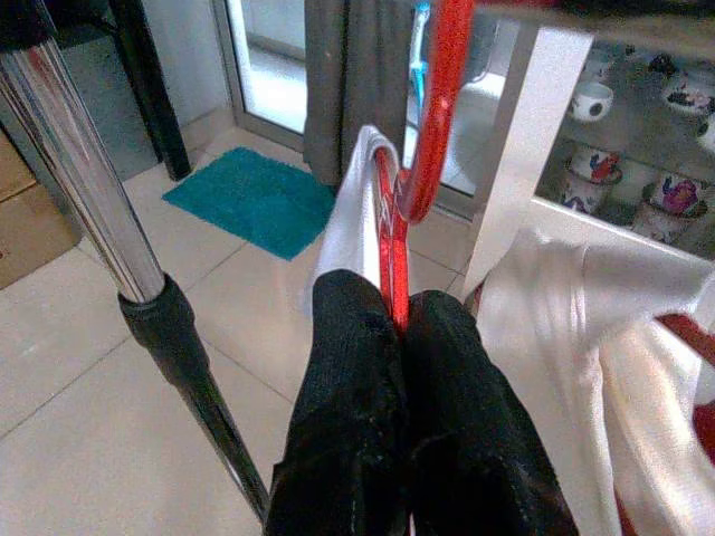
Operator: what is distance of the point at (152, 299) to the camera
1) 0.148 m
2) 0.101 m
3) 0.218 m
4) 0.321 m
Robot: 3) 0.218 m
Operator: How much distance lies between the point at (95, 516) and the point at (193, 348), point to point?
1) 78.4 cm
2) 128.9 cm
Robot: 1) 78.4 cm
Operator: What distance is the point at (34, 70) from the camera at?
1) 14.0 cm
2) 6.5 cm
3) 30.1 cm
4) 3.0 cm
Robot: 1) 14.0 cm
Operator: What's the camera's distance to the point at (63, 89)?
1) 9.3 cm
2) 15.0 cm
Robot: 2) 15.0 cm
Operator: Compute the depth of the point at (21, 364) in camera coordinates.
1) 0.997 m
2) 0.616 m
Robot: 1) 0.997 m
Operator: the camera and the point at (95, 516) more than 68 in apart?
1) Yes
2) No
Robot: 2) No
